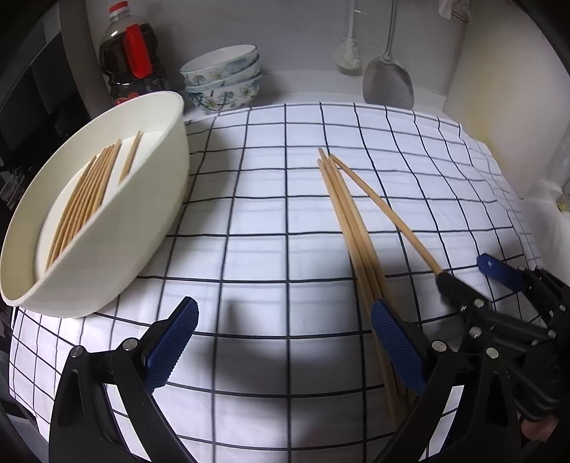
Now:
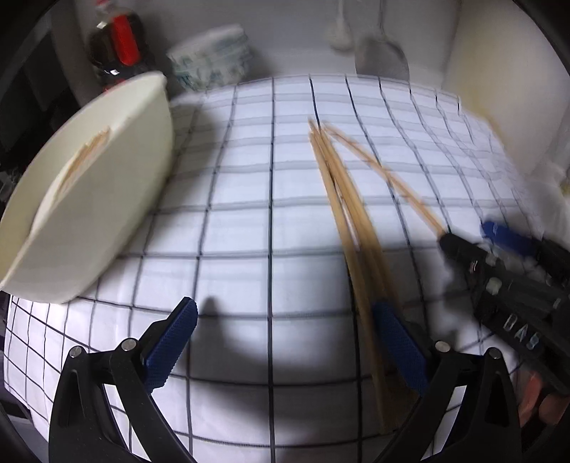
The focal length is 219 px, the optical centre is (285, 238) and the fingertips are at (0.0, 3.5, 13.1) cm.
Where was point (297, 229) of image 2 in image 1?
[312, 261]
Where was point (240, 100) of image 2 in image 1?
[254, 126]
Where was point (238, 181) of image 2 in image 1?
[255, 211]
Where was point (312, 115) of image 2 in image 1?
[323, 147]
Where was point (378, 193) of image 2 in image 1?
[384, 228]
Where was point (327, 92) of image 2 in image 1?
[337, 121]
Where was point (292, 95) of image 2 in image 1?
[304, 124]
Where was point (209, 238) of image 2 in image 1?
[230, 266]
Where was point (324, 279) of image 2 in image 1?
[335, 303]
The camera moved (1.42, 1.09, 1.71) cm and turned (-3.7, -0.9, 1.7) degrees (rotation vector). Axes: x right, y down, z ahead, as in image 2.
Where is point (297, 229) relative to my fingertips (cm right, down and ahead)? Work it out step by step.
Match in image 1: (312, 261)
Lens distortion: small
Without the rotation = (312, 261) rotated by (3.7, 0.9, -1.7) degrees = (316, 246)
Shift in x = 316 − 297 = 19 px
Pixels from centre = 316 − 285 = 31 px
Depth = (focal length × move right − pixels from centre × move ahead) / shift = (219 × 1.42 − 31 × 1.71) / 19 = (310.98 − 53.01) / 19 = 257.97 / 19 = 13.6 cm
Right of the camera = (x − centre x) × depth / focal length = (297 − 285) × 13.6 / 219 = 0.7 cm
Down from the camera = (y − centre y) × depth / focal length = (229 − 238) × 13.6 / 219 = -0.6 cm
Offset = (right, down, depth) − fingertips = (0.7, -0.6, 13.6) − (0.0, 3.5, 13.1) = (0.7, -4.1, 0.5) cm
Would closing now pinch that exact spot? no
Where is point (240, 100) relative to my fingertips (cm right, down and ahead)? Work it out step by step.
Match in image 1: (254, 126)
Lens distortion: too large to triangulate
Depth by eye ≈ 22.3 cm
Right of the camera ≈ -5.4 cm
Down from the camera ≈ -16.6 cm
Offset = (right, down, depth) − fingertips = (-5.4, -16.6, 22.3) − (0.0, 3.5, 13.1) = (-5.4, -20.1, 9.2) cm
Would closing now pinch that exact spot? no
